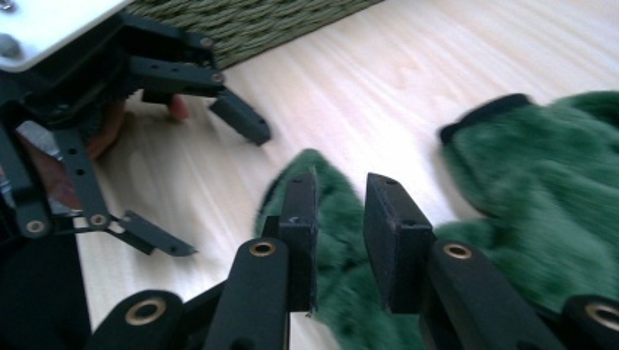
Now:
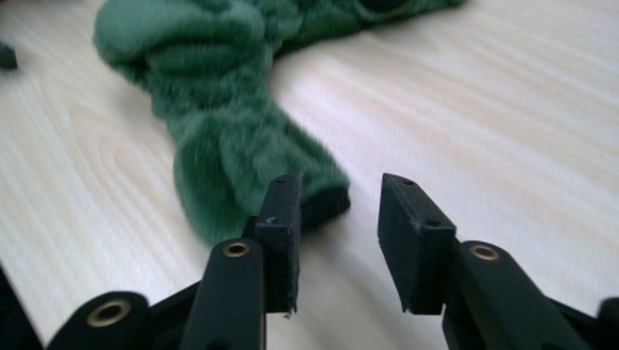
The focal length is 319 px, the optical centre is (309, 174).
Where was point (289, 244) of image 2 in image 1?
on the gripper
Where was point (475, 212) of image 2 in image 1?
out of view
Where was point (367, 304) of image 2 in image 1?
out of view
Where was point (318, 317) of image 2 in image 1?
out of view
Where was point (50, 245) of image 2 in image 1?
out of view
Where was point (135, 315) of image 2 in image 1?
on the gripper
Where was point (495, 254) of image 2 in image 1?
on the gripper
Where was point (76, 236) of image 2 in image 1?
out of view
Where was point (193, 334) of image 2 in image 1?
on the gripper
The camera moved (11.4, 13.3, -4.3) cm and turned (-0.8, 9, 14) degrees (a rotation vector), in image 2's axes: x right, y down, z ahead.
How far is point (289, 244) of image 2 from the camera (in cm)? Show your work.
In image 1: it moves with the camera, so can't triangulate
Depth by eye ≈ 7.1 cm
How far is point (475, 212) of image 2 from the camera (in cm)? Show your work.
In image 1: out of view, so can't triangulate
Depth by eye ≈ 14.0 cm
